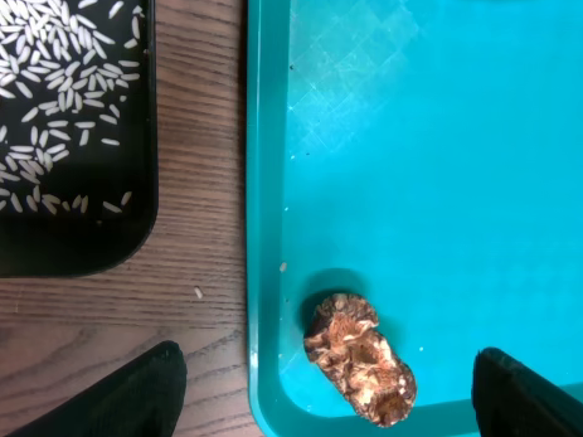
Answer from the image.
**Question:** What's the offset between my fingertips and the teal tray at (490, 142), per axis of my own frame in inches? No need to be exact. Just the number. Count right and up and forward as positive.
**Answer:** [3, 1, 5]

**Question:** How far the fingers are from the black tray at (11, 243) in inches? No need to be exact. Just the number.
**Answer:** 5

